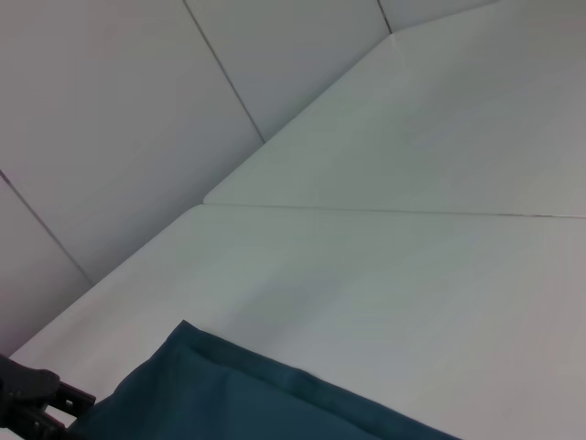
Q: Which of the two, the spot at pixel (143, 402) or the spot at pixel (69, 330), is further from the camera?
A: The spot at pixel (69, 330)
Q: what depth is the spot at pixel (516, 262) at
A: About 43.3 cm
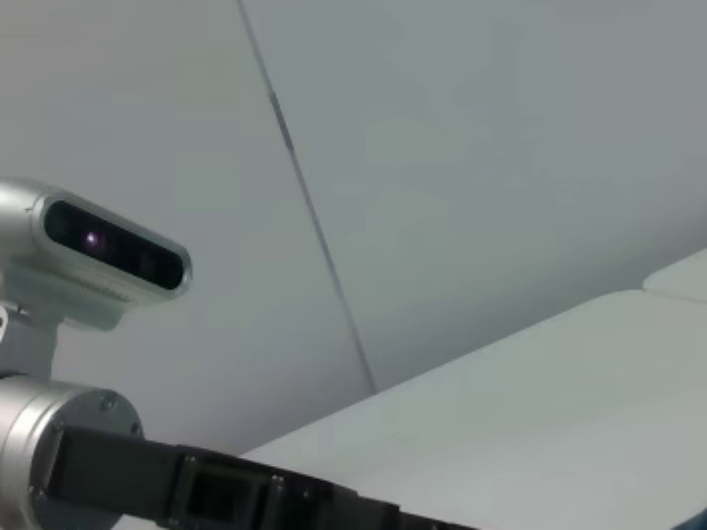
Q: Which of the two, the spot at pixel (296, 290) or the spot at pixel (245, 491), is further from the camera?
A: The spot at pixel (296, 290)
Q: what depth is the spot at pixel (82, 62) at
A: About 83.4 cm
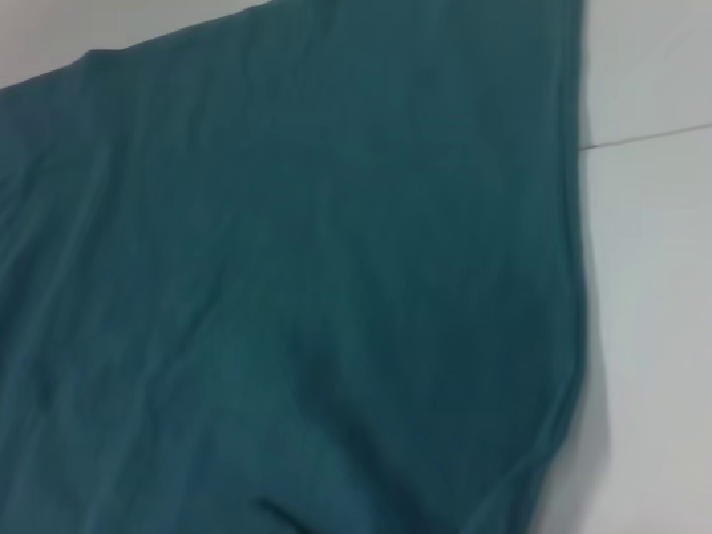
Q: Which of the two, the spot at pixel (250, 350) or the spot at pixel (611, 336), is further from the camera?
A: The spot at pixel (250, 350)
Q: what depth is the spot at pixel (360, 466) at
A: About 26.9 cm
